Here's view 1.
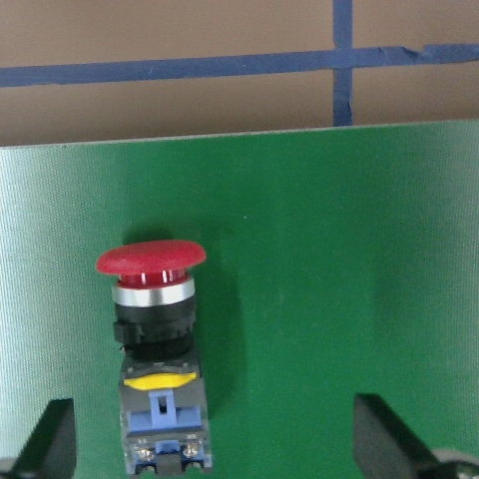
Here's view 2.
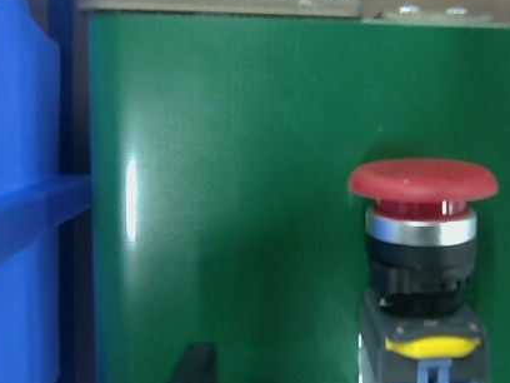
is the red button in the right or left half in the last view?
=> Right
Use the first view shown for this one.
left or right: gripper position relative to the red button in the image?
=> Right
